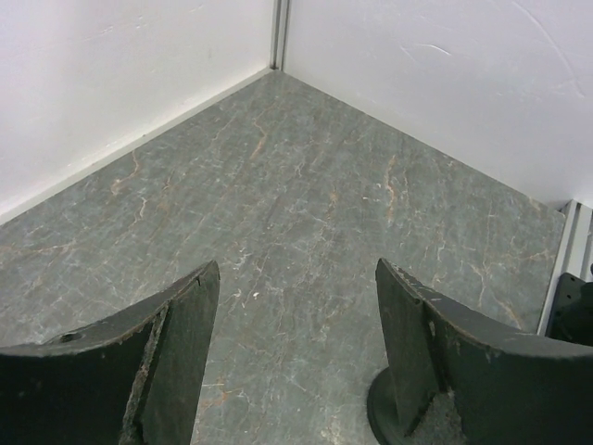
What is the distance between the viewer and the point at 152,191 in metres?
0.590

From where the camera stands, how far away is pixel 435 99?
2.468ft

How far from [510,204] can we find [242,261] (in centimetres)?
51.7

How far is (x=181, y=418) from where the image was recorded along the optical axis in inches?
4.07

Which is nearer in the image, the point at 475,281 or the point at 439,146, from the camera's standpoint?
the point at 475,281

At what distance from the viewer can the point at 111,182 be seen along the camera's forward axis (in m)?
0.591

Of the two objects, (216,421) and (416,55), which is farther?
(416,55)

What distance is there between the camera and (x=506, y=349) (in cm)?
6.1

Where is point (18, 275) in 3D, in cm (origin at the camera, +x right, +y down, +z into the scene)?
(-37.1, 6.8, 47.2)

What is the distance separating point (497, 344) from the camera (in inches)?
2.68

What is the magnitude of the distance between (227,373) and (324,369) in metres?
0.119

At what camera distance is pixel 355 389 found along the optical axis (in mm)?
439

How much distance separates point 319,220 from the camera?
1.968 ft

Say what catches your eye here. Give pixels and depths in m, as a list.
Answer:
- table [306, 167]: 0.675 m

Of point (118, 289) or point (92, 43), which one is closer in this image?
point (118, 289)

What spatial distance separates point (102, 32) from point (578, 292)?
0.826m

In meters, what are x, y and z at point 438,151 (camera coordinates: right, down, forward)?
(0.286, -0.151, 0.757)

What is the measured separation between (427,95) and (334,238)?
15.76 inches
